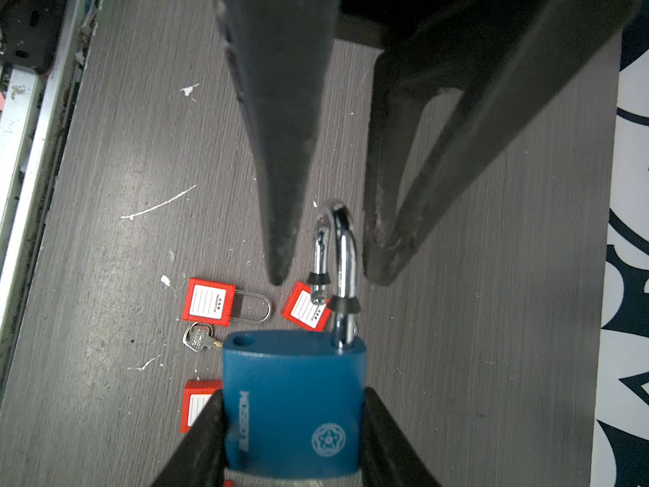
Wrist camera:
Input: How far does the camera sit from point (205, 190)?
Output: 28.0 cm.
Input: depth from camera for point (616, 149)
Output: 47.6 cm.
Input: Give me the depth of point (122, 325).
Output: 24.8 cm.
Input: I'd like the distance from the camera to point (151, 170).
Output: 26.5 cm.
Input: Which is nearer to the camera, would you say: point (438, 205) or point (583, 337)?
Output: Point (438, 205).
